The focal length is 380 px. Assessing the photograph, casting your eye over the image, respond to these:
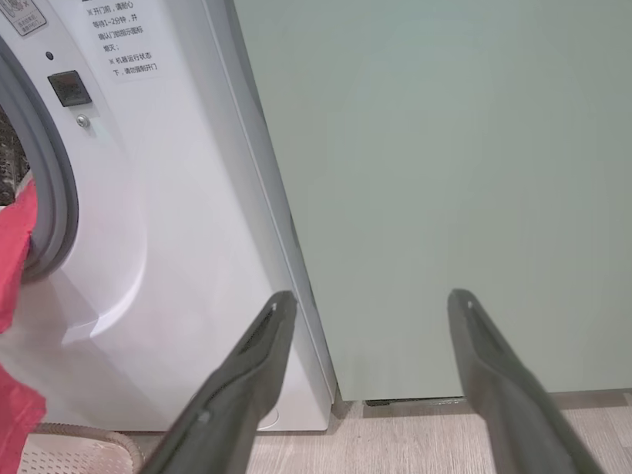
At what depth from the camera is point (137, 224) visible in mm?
357

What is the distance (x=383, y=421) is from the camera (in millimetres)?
548

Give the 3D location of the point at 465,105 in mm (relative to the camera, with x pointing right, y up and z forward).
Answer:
(104, 92, 260)

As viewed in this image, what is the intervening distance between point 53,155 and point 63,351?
258mm

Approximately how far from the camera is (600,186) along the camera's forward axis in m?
0.275

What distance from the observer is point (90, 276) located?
41.9 centimetres

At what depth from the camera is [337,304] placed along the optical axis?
0.385 metres

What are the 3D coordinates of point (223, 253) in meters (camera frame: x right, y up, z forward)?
(-0.080, -0.016, 0.348)

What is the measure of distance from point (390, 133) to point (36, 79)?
0.258 meters

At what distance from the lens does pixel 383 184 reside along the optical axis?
11.89 inches

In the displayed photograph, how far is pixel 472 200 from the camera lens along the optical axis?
11.75 inches

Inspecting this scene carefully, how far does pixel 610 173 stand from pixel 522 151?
0.076m

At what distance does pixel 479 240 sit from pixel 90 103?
1.060 feet

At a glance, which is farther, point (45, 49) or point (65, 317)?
point (65, 317)

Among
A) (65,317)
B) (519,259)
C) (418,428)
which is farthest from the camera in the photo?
(418,428)

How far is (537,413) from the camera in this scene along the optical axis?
0.062m

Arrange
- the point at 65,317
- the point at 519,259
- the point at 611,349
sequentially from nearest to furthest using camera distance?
1. the point at 519,259
2. the point at 611,349
3. the point at 65,317

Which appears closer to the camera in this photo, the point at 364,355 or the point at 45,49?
the point at 45,49

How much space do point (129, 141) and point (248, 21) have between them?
0.121m

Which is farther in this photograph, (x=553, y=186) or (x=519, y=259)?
(x=519, y=259)

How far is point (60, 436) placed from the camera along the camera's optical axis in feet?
1.558

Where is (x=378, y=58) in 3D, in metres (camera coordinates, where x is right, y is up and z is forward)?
(0.041, 0.116, 0.253)

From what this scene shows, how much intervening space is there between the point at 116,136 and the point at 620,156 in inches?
15.15
